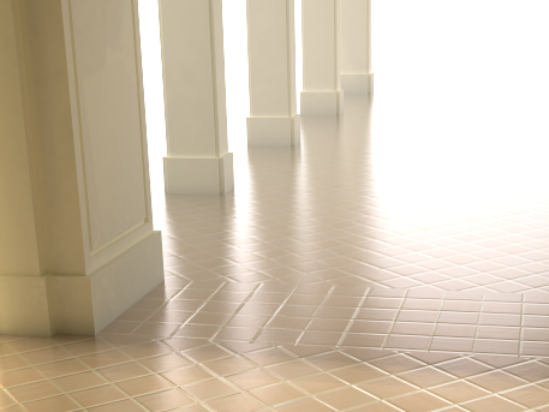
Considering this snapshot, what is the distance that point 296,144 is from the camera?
16.3 m

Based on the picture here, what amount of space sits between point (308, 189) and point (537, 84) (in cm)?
1329

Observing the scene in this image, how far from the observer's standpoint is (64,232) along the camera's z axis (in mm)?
7370

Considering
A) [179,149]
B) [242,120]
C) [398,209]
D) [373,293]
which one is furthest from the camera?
[242,120]

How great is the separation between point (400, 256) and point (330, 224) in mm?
1516

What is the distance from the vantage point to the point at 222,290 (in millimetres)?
8486

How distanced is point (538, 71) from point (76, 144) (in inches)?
884

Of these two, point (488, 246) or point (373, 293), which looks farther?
point (488, 246)

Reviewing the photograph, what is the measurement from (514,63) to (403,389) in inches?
1021

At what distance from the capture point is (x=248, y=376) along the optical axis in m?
6.52

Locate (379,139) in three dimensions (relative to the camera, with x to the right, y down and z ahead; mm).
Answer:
(1615, -997, 16595)

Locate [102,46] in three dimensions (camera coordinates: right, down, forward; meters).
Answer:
(-1.22, -1.11, 7.70)

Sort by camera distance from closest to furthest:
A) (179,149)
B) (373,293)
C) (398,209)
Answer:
1. (373,293)
2. (398,209)
3. (179,149)

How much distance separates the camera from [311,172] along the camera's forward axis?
1386cm

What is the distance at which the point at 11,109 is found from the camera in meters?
7.17

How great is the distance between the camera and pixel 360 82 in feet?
77.0

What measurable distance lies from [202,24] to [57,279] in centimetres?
548

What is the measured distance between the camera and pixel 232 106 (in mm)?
21847

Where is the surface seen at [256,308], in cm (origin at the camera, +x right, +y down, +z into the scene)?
(-14, 77, 797)

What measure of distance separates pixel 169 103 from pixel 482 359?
6673 mm

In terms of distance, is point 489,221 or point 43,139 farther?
point 489,221

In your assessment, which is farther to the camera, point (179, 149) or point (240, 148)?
point (240, 148)

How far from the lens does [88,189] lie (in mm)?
7446
